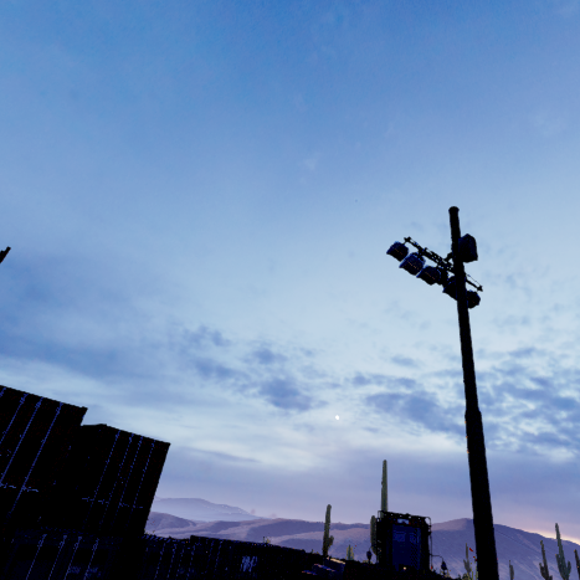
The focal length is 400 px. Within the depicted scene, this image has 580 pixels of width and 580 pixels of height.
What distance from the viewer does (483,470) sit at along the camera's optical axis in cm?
750

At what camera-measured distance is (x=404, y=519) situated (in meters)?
14.9

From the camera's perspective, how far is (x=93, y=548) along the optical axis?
32.2 ft

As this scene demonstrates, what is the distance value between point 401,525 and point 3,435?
14.4 metres

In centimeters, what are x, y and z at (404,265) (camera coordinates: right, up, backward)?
(292, 67, -975)

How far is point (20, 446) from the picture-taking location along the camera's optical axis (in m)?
9.46

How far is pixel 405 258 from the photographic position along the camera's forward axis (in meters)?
9.82

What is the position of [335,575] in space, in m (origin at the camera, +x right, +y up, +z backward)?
(2.53, -14.62, -21.16)

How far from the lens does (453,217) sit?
10.7m

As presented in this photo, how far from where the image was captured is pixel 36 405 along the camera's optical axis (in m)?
9.84

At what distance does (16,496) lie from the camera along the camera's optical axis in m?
9.19

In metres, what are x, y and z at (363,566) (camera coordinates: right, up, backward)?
(1.96, -7.04, -10.46)

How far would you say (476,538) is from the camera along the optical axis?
7.08 meters
